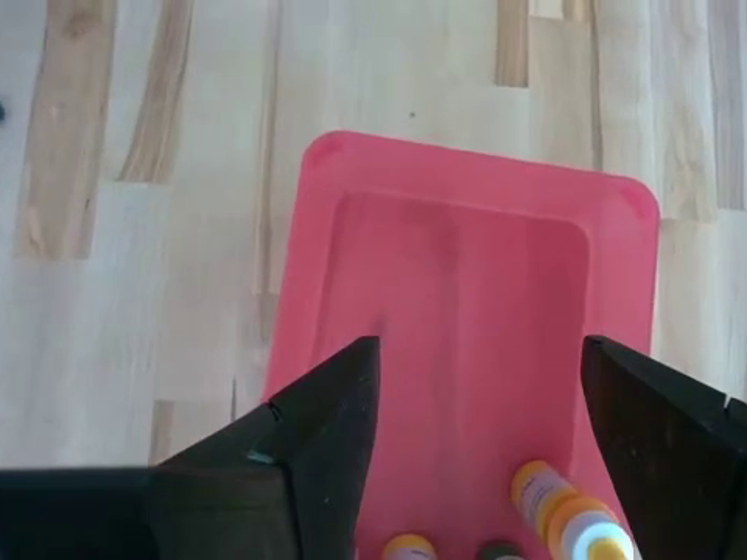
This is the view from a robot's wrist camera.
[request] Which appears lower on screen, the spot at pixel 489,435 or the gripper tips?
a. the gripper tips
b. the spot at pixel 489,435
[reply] b. the spot at pixel 489,435
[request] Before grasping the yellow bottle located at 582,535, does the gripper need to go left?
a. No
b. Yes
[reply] a. No
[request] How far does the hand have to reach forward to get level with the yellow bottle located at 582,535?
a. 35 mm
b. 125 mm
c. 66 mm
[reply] c. 66 mm
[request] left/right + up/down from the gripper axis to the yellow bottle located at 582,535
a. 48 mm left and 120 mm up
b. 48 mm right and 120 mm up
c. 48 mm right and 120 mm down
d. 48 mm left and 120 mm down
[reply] c. 48 mm right and 120 mm down
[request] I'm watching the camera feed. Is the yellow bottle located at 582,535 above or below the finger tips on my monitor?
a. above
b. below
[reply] b. below
